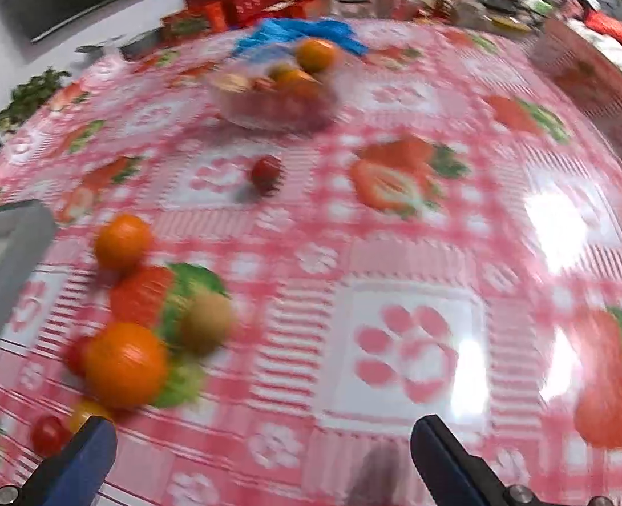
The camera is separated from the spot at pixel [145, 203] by 23.8 cm.
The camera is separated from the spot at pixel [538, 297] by 15.3 cm.
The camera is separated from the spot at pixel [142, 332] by 13.5 cm.
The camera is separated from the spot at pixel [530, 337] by 14.0 cm.
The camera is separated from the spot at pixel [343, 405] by 13.1 cm.
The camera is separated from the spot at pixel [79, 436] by 7.4 cm.
